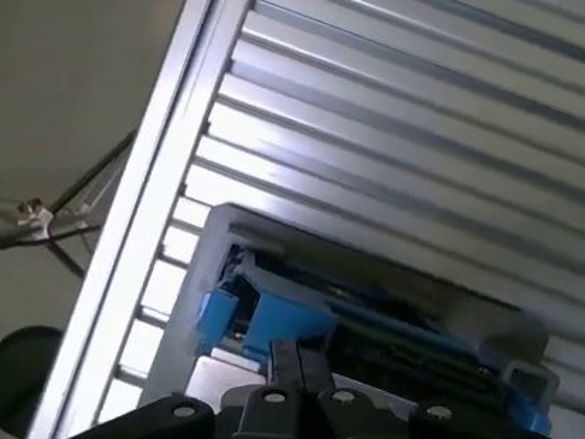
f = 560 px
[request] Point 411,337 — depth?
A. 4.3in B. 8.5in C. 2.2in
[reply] B
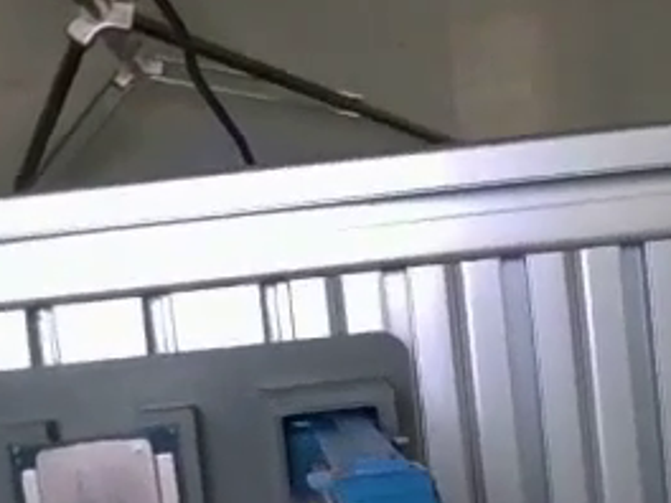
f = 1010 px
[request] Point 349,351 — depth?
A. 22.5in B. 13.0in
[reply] B
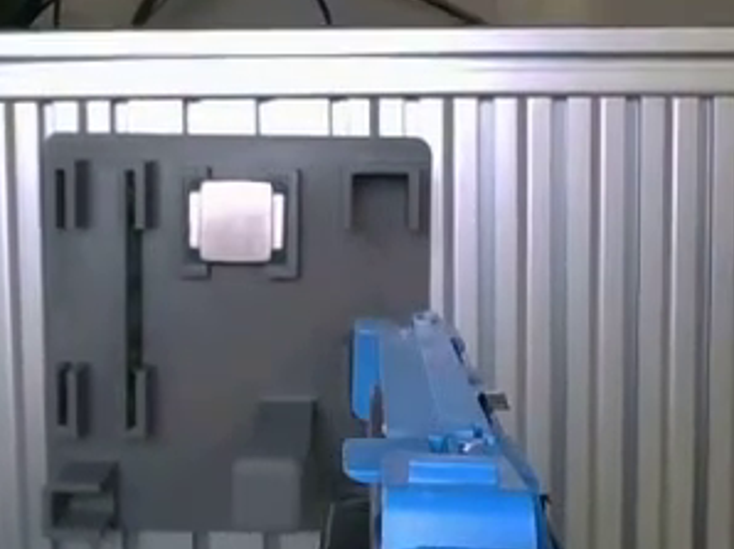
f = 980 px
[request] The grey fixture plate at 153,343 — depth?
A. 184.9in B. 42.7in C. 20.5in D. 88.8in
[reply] C
